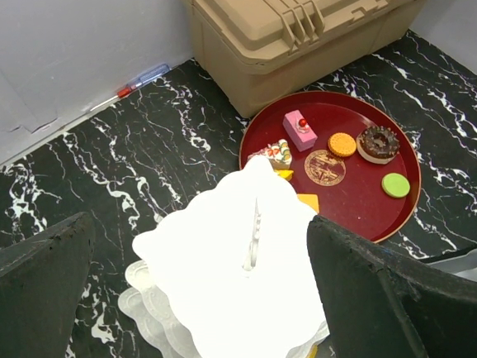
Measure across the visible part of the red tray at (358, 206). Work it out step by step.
Actual size ≈ 30.0 cm
Edge pixels: (262, 110), (417, 201)
Apparent size = √((417 - 262)² + (201 - 110)²) = 180 px
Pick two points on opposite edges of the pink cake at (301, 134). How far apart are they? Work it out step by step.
Actual size ≈ 7.3 cm
Edge pixels: (287, 113), (310, 147)
Apparent size = √((310 - 287)² + (147 - 113)²) = 41 px
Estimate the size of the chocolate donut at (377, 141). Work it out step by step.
Actual size ≈ 6.6 cm
Edge pixels: (364, 131), (392, 159)
Apparent size = √((392 - 364)² + (159 - 131)²) = 40 px
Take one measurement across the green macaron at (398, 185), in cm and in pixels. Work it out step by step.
Actual size ≈ 4.6 cm
Edge pixels: (382, 185), (409, 185)
Apparent size = 409 - 382 = 27 px
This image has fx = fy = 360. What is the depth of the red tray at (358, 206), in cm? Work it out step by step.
Distance = focal length × actual size / apparent size = 360 × 30.0 / 180 = 60.0 cm
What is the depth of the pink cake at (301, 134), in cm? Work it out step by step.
Distance = focal length × actual size / apparent size = 360 × 7.3 / 41 = 64.1 cm
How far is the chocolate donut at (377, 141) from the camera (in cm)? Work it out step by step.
Distance = focal length × actual size / apparent size = 360 × 6.6 / 40 = 59.4 cm
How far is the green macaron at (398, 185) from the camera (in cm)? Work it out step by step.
Distance = focal length × actual size / apparent size = 360 × 4.6 / 27 = 61.3 cm
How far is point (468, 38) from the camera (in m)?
0.71
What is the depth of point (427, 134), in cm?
65.2
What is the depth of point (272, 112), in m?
0.67
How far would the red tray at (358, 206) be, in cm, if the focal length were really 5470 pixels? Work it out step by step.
Distance = focal length × actual size / apparent size = 5470 × 30.0 / 180 = 911.7 cm
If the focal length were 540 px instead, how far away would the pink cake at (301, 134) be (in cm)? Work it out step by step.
Distance = focal length × actual size / apparent size = 540 × 7.3 / 41 = 96.1 cm
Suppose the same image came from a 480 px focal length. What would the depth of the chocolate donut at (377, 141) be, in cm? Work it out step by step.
Distance = focal length × actual size / apparent size = 480 × 6.6 / 40 = 79.2 cm
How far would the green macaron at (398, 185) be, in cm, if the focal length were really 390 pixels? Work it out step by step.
Distance = focal length × actual size / apparent size = 390 × 4.6 / 27 = 66.4 cm
